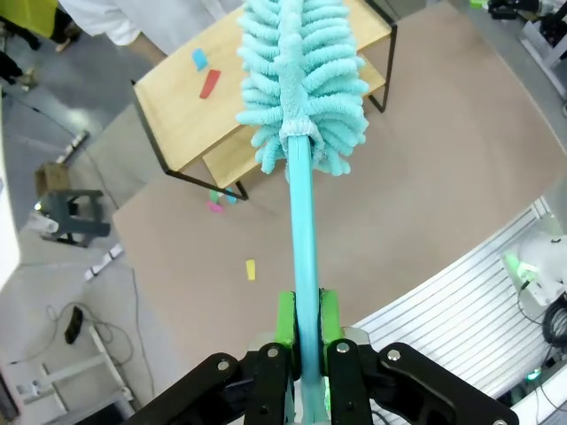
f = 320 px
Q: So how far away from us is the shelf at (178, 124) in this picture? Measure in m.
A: 0.468 m
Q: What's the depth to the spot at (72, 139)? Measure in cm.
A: 214.8 cm
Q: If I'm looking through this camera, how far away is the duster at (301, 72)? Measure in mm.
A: 124 mm
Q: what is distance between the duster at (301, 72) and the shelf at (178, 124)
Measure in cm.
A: 39.6 cm
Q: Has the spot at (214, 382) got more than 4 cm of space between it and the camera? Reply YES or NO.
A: YES
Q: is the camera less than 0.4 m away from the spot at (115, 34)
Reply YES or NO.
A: NO
